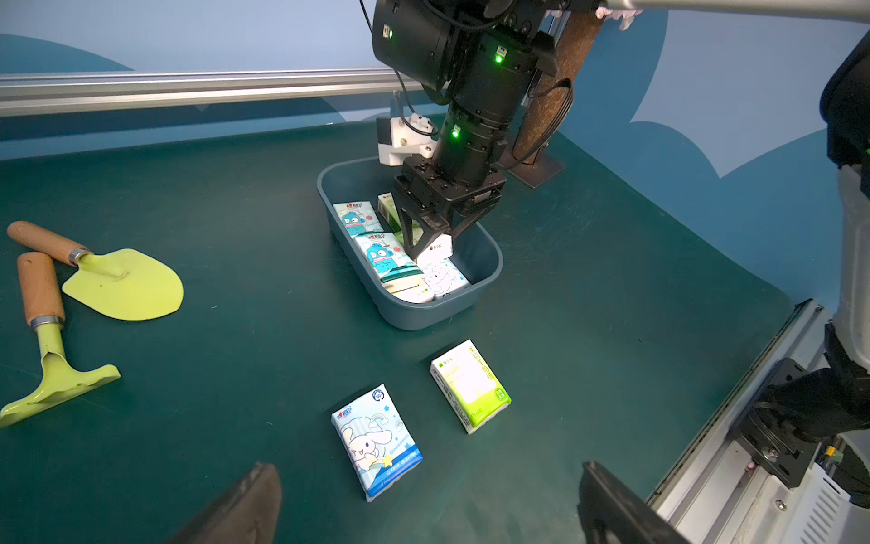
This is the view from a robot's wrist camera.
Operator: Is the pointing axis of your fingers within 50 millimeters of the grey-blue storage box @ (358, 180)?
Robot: No.
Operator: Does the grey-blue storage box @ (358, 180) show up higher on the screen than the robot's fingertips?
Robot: Yes.
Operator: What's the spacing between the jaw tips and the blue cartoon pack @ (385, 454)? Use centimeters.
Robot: Approx. 17.3 centimeters.
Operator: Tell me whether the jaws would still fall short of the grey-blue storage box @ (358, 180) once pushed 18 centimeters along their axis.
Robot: Yes.
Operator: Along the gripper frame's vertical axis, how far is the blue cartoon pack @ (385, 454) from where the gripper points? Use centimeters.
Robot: 13.4 centimeters down.
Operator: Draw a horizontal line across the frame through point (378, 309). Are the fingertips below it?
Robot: Yes.
